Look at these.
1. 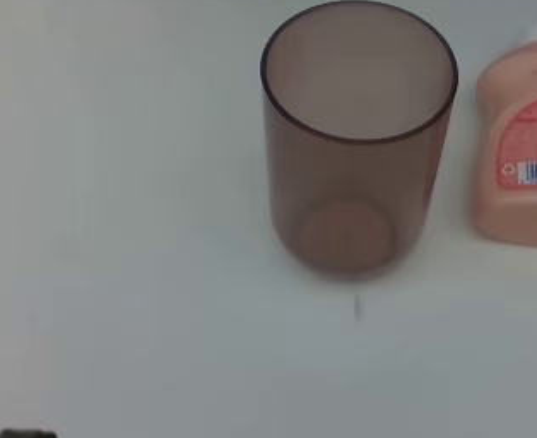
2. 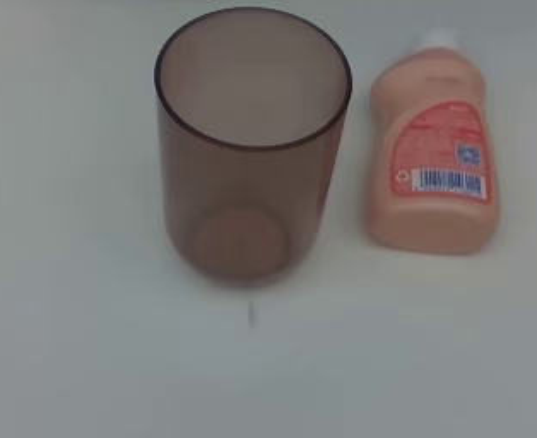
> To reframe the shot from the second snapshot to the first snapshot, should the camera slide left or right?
Left.
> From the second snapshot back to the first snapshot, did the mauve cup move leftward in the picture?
No.
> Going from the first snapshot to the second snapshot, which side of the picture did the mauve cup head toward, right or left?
Left.
